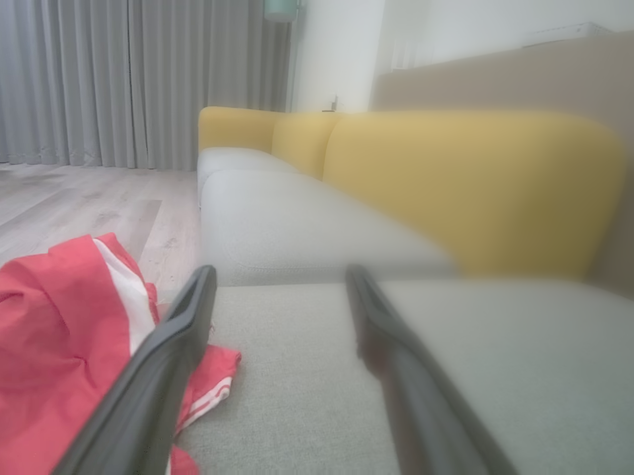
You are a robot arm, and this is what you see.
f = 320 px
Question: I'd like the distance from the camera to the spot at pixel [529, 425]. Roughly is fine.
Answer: 11 in

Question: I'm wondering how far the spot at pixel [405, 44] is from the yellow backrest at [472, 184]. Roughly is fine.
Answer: 54 in

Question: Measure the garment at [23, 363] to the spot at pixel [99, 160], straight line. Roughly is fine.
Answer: 146 in

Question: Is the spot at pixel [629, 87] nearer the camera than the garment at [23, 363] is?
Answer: no

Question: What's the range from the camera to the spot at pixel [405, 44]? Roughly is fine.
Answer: 72 in

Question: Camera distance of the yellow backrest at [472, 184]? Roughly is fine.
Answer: 32 in

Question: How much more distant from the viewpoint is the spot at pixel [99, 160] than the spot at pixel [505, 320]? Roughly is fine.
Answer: 105 in

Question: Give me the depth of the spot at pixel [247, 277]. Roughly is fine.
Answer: 24 in

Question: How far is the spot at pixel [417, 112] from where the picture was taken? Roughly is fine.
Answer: 44 in

